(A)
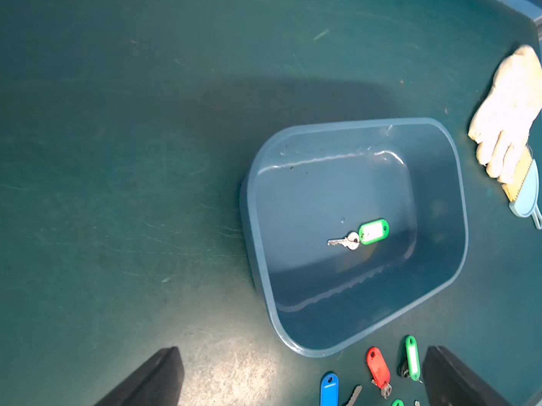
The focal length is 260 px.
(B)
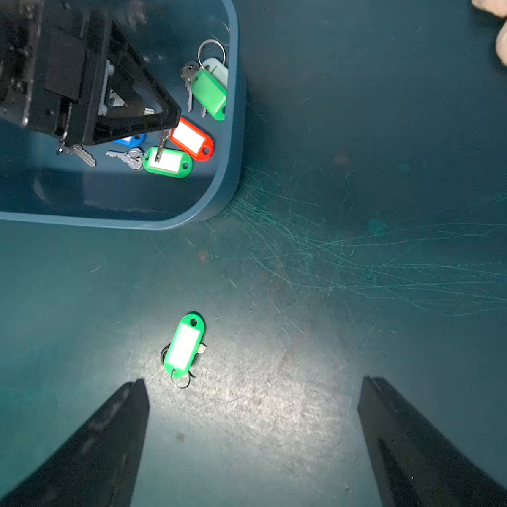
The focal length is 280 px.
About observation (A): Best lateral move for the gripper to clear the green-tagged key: left.
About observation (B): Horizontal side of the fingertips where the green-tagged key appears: left
